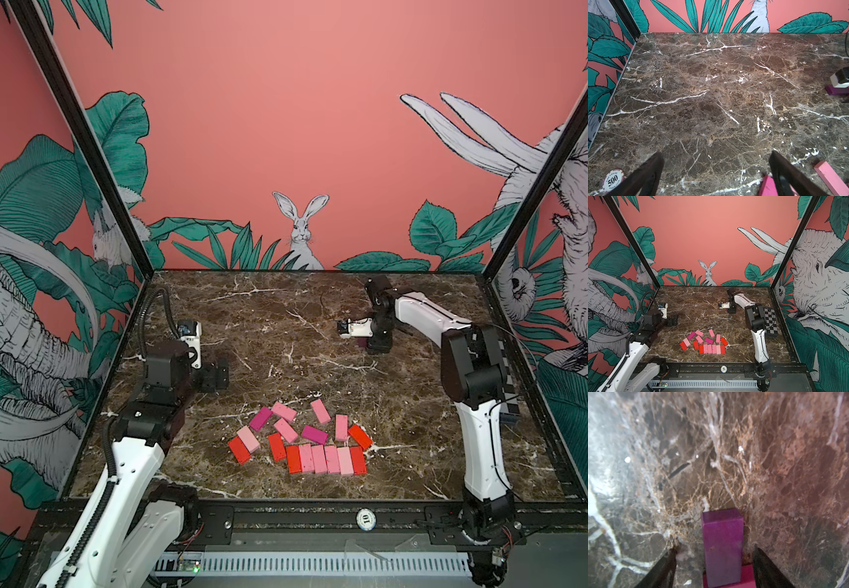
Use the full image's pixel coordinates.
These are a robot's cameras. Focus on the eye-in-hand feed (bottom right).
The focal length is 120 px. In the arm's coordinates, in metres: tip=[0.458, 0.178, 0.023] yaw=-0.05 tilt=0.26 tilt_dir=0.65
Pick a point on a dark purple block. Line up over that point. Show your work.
Dark purple block: pixel (722, 547)
Spot straight below the gripper: (714, 553)
Gap right in the image ≈ 0.004 m
Gap up in the image ≈ 0.013 m
Image right, in the arm's axes = (cos(yaw), sin(yaw)) = (cos(-0.05), sin(-0.05)) = (0.999, -0.050)
Image up, in the arm's axes = (-sin(yaw), cos(yaw)) = (0.050, 0.999)
Move = gap right · image right + gap up · image up = 0.004 · (0.999, -0.050) + 0.013 · (0.050, 0.999) = (0.005, 0.013) m
Goal = tip + move = (0.458, 0.178) + (0.005, 0.013) = (0.463, 0.191) m
Distance to move = √(0.005² + 0.013²) = 0.014 m
Lined up before the move (within 0.02 m)? 0.014 < 0.02, so yes
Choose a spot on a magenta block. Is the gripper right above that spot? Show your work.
Magenta block: pixel (746, 574)
Spot straight below the gripper: (714, 553)
Gap right in the image ≈ 0.029 m
Gap up in the image ≈ -0.024 m
Image right, in the arm's axes = (cos(yaw), sin(yaw)) = (cos(-0.05), sin(-0.05)) = (0.999, -0.050)
Image up, in the arm's axes = (-sin(yaw), cos(yaw)) = (0.050, 0.999)
Move = gap right · image right + gap up · image up = 0.029 · (0.999, -0.050) + (-0.024) · (0.050, 0.999) = (0.028, -0.025) m
Goal = tip + move = (0.458, 0.178) + (0.028, -0.025) = (0.486, 0.153) m
Distance to move = √(0.028² + (-0.025)²) = 0.038 m
Lined up (within 0.02 m)? 0.038 ≥ 0.02, so no
